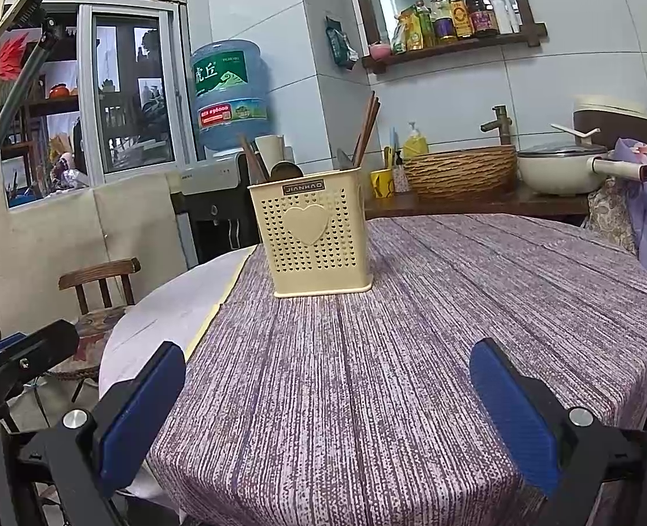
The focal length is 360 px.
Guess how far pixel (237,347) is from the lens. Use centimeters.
approx. 35.4 cm
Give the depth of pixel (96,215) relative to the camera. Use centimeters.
approx. 95.6 cm
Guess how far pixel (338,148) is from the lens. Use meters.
approx. 1.195 m
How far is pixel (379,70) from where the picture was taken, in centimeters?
approx. 132.8 cm
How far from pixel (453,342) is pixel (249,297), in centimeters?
approx. 29.8 cm
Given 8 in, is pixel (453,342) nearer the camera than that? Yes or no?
no
